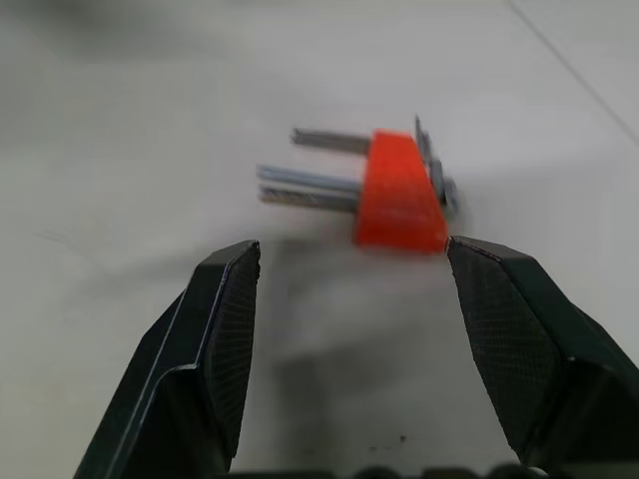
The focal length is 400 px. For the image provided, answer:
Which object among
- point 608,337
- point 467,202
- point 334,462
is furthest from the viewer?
point 467,202

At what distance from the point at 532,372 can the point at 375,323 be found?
0.051 meters

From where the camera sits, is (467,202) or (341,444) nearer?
(341,444)

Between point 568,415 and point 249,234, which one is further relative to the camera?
point 249,234

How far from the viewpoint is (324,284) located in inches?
4.70

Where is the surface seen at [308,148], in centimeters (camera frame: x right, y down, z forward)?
(-0.3, -3.4, 14.7)

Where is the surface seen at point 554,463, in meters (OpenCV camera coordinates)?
(0.040, 0.037, 0.065)

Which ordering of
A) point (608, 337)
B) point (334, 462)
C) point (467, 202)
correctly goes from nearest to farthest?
point (608, 337) → point (334, 462) → point (467, 202)

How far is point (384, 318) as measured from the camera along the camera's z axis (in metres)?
0.114

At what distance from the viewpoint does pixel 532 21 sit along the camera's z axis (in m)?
0.218

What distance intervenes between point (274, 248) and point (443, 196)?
0.065 m

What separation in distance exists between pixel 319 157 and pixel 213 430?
104mm

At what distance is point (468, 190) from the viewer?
14.5 centimetres

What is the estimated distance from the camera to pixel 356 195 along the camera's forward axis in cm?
13.9

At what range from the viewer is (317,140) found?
15.0 centimetres

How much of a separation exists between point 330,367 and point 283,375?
1.3 cm

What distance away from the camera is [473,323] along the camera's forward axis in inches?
3.65

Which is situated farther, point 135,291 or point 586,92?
point 586,92

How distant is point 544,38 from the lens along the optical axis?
0.211m

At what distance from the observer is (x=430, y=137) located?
0.157 meters

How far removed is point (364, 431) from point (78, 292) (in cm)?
8.6

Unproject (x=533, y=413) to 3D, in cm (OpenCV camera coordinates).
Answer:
(3.7, 3.0, 6.6)

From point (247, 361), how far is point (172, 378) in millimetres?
25
